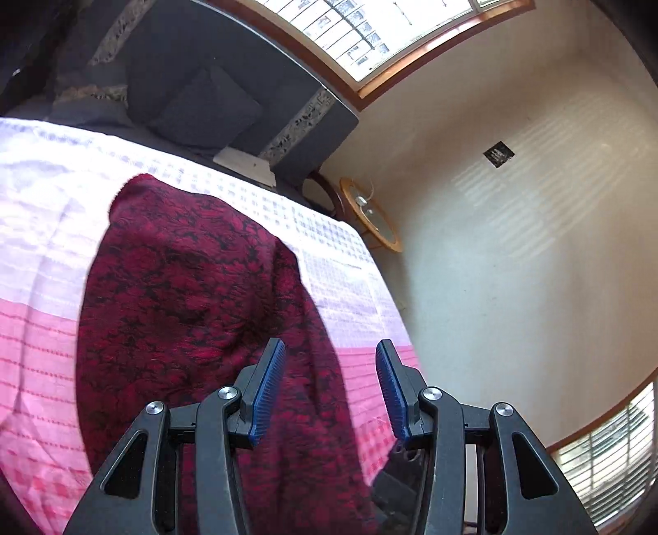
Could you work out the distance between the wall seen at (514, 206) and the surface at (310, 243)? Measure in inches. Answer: Roughly 55.9 in in a straight line.
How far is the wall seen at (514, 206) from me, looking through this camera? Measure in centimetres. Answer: That's 121.5 cm.
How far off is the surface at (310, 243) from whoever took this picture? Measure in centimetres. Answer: The surface at (310, 243) sits about 51.4 cm away.
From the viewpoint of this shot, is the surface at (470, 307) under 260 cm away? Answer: yes
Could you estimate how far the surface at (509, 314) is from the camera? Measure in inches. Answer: Somewhere near 46.3 in.
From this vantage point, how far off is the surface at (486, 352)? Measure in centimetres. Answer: Depth: 122.7 cm.
